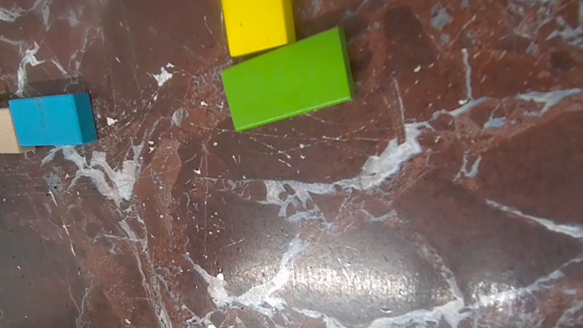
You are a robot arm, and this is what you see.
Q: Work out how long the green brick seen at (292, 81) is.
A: I make the green brick seen at (292, 81) about 61 millimetres.
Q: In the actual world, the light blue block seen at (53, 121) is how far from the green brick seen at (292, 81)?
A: It's about 161 millimetres.
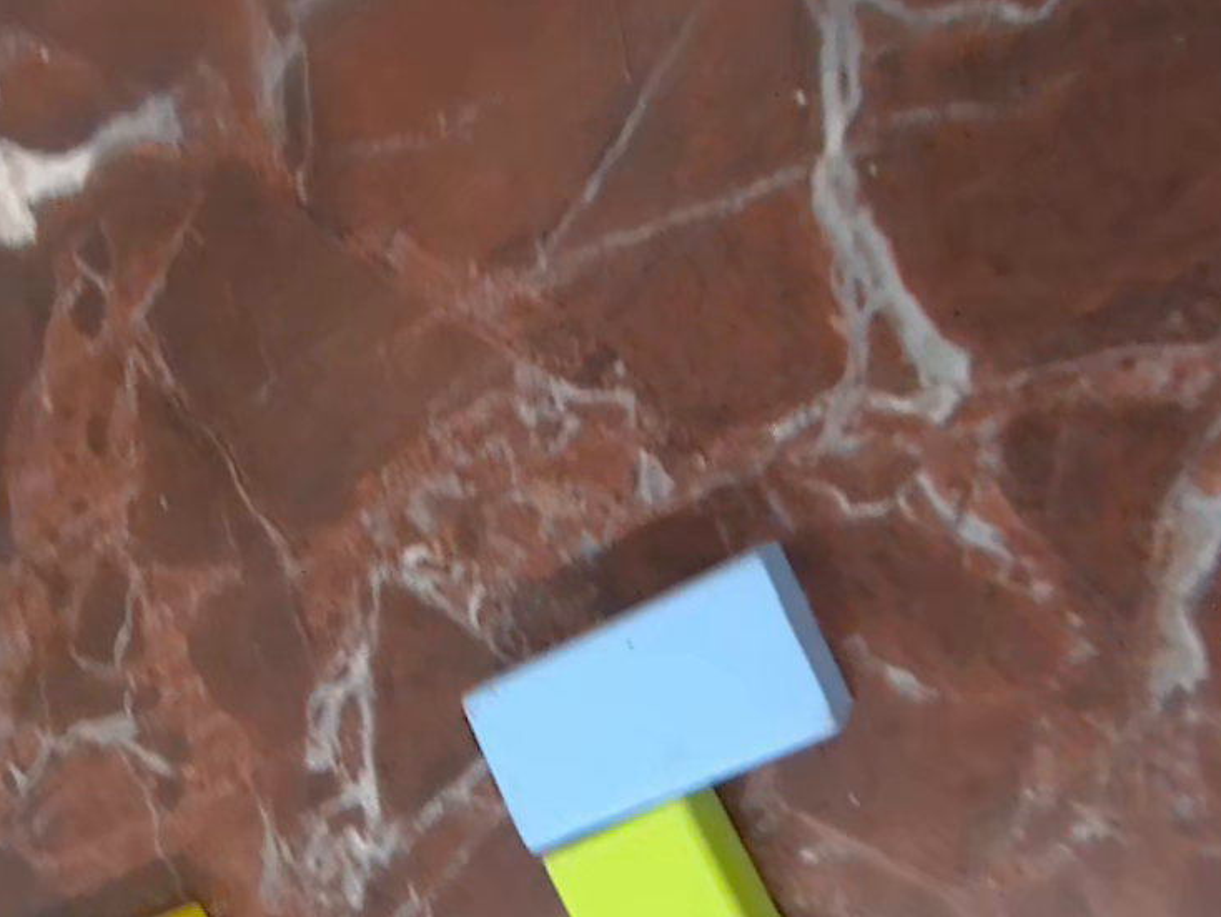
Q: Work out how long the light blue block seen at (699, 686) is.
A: I make the light blue block seen at (699, 686) about 62 millimetres.
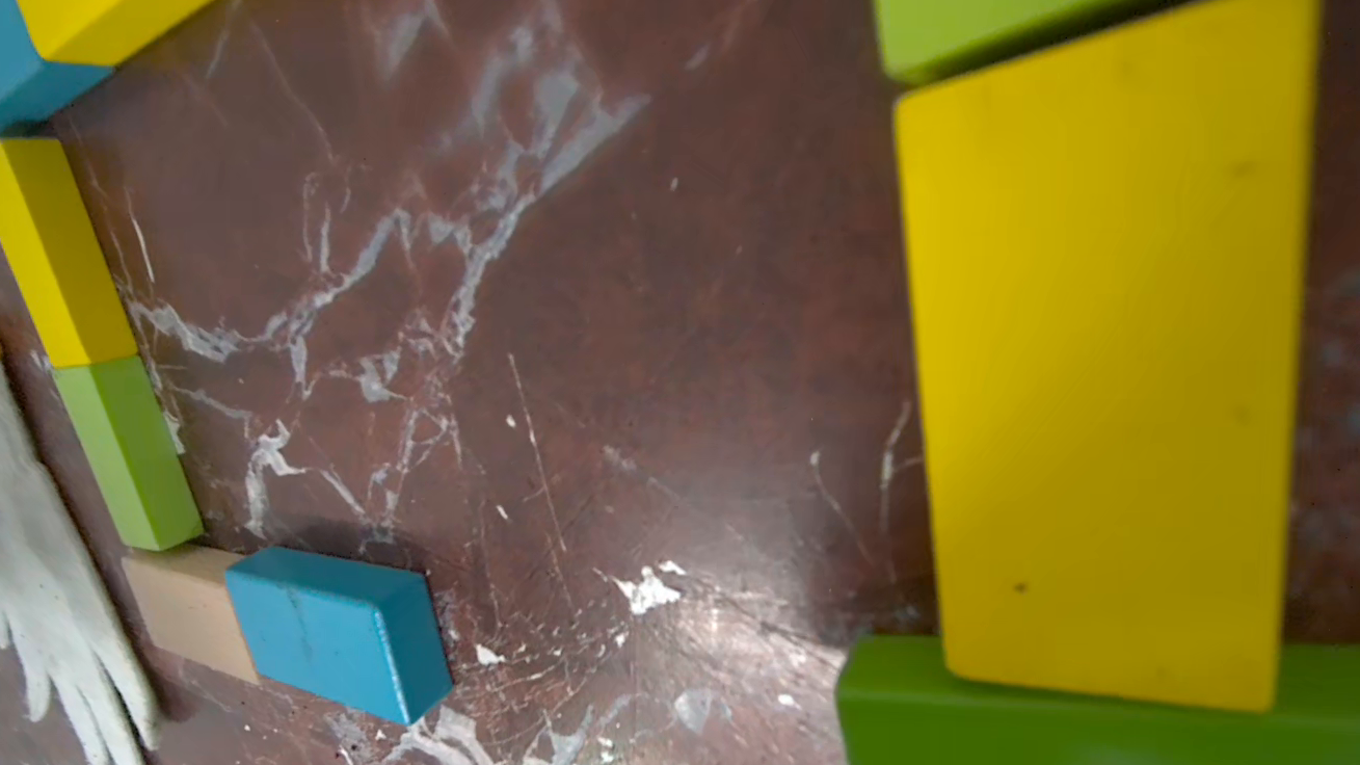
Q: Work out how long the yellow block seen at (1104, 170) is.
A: I make the yellow block seen at (1104, 170) about 60 millimetres.
